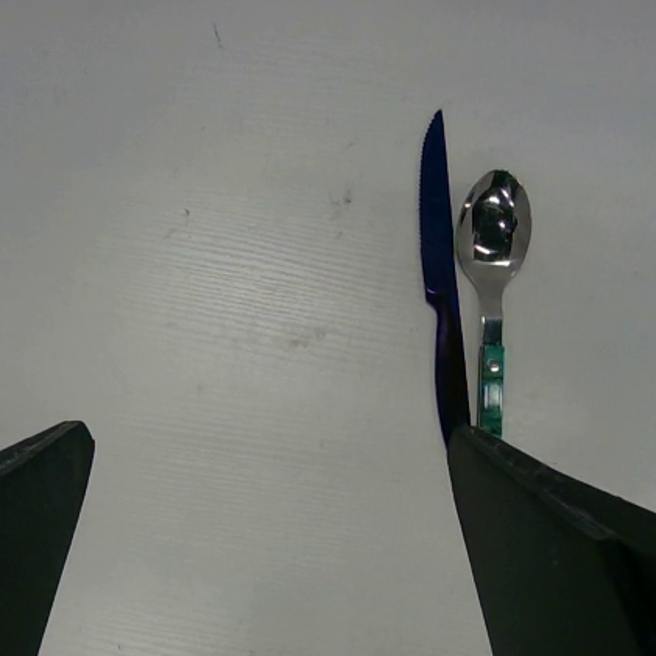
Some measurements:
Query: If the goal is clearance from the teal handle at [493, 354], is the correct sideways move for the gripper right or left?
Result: left
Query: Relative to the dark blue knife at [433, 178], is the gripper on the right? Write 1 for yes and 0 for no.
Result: 0
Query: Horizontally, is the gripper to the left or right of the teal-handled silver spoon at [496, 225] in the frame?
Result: left
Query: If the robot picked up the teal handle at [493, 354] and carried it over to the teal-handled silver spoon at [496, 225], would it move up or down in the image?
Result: up
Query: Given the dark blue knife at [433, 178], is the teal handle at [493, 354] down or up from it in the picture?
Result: down
